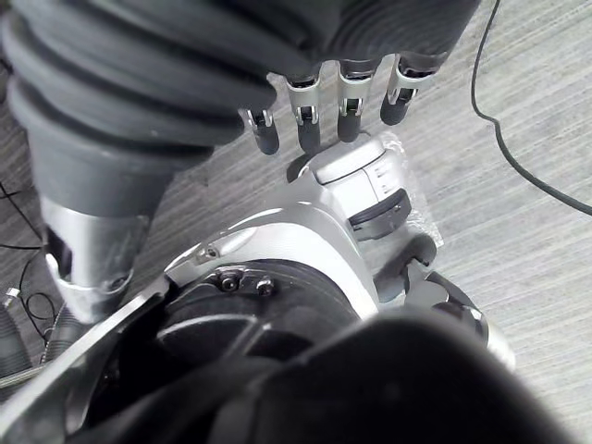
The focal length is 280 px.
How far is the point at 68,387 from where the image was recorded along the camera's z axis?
2.59 inches

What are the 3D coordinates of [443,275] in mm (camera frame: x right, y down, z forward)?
(350, 97, 634)

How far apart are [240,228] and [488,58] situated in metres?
0.639

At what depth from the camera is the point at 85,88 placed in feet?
0.133

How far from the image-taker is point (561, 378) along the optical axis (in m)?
0.672

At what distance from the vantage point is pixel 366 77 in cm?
15.5

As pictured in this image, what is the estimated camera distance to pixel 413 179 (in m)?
0.588

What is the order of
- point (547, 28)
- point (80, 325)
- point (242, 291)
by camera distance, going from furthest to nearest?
point (547, 28) > point (80, 325) > point (242, 291)

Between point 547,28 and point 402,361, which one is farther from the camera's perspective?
point 547,28

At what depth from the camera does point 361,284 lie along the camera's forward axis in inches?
4.94

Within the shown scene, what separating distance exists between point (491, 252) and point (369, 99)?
420 millimetres

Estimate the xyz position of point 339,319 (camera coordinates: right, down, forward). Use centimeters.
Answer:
(1.5, 2.6, 8.4)

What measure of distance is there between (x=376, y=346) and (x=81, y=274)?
9.9 cm

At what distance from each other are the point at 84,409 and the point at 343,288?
92mm

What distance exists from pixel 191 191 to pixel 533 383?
960mm

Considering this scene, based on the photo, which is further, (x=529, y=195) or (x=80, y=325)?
(x=529, y=195)

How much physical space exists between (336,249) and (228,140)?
7.9 centimetres

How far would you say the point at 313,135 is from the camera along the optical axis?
205 millimetres

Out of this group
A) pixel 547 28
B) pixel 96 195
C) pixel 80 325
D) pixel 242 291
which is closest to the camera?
pixel 96 195

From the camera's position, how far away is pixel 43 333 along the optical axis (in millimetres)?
837

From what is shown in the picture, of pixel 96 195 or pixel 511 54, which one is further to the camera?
pixel 511 54

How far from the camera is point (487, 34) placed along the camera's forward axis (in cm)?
50.5

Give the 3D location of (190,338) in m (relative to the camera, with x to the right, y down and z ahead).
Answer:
(-0.029, 0.031, 0.082)
